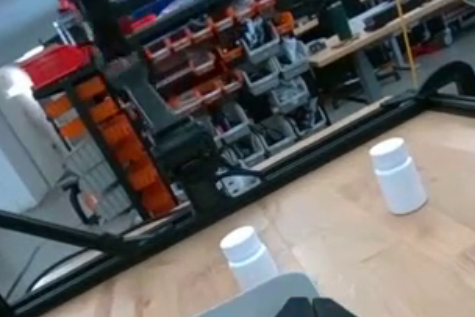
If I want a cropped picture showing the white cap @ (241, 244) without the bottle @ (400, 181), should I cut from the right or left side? right
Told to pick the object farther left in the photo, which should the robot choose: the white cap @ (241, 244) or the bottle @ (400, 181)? the white cap
